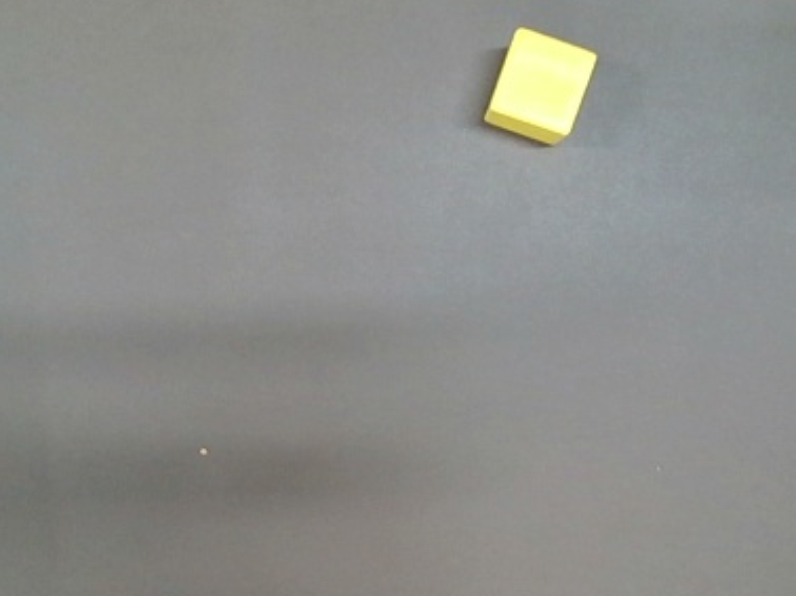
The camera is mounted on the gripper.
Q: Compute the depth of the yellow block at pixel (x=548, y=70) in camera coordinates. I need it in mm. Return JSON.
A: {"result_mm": 475}
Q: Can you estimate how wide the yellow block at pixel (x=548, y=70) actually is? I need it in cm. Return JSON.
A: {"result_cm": 4.8}
